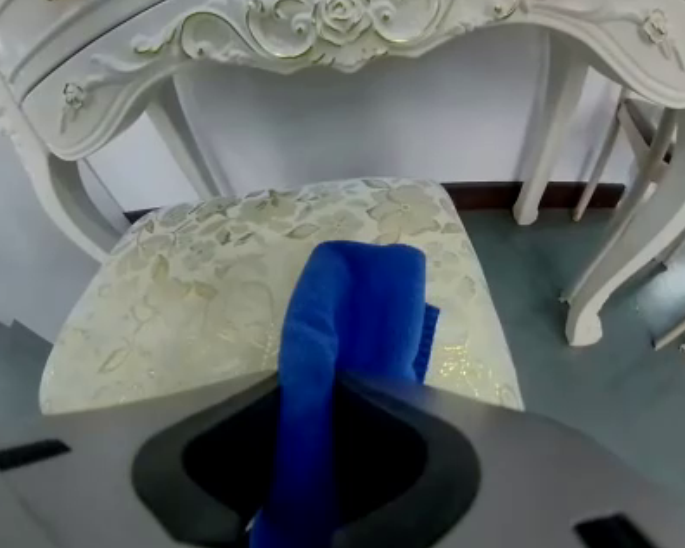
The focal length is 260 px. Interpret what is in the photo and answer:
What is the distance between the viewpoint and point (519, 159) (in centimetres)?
63.5

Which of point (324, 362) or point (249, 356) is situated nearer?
point (324, 362)

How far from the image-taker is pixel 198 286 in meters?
0.163

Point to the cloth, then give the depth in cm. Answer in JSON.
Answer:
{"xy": [348, 312], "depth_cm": 11.6}

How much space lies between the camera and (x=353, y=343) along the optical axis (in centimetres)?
11.5

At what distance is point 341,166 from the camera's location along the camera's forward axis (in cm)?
69.2

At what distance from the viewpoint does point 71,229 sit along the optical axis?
0.285 metres

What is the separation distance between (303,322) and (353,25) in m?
0.183

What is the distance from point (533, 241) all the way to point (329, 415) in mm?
820

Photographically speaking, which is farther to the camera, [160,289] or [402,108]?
[402,108]

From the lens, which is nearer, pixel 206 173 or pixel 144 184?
pixel 206 173

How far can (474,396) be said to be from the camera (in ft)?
0.364

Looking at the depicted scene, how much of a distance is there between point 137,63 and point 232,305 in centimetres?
21.2

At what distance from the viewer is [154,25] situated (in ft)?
0.374

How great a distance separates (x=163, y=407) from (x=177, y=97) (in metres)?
0.698

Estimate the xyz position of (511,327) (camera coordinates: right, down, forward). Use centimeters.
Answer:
(39.0, 13.0, 56.5)

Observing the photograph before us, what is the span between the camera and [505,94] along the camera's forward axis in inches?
19.54

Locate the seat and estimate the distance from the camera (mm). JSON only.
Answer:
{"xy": [184, 293], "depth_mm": 160}

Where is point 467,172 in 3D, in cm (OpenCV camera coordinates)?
(36.3, -28.1, 68.3)
